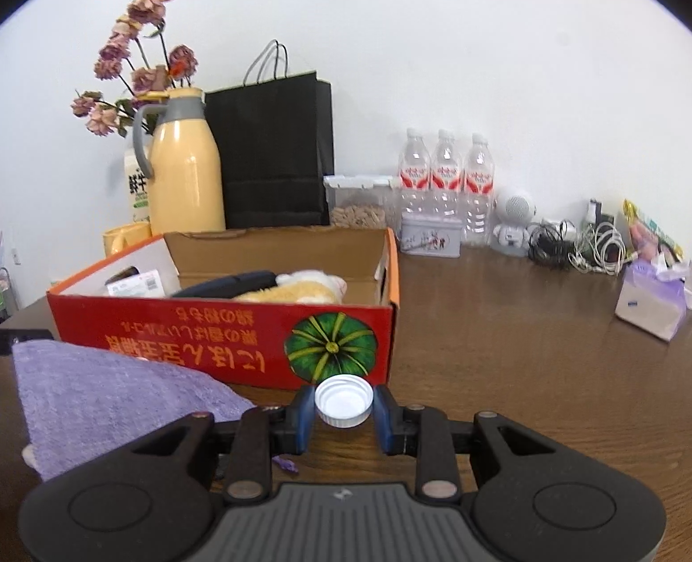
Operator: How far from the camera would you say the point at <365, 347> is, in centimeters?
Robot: I'd say 20.3 cm.
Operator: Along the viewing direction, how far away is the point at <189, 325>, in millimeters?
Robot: Around 211 mm.
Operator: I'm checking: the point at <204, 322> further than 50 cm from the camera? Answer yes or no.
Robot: No
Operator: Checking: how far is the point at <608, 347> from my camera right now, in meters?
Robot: That's 0.267 m.
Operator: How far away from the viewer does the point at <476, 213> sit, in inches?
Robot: Estimated at 23.5 in.
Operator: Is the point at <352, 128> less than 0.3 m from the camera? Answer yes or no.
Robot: No
